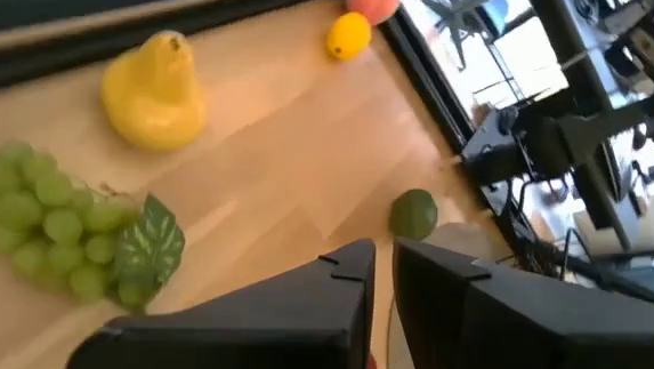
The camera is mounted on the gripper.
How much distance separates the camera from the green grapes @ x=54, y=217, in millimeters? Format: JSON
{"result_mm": 211}

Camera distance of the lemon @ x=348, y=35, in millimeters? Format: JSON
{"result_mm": 456}

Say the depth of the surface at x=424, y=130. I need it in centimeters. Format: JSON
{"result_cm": 60}

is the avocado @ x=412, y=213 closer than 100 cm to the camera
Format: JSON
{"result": true}

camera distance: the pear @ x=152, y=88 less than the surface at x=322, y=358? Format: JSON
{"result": false}

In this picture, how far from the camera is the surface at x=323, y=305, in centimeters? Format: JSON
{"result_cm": 5}

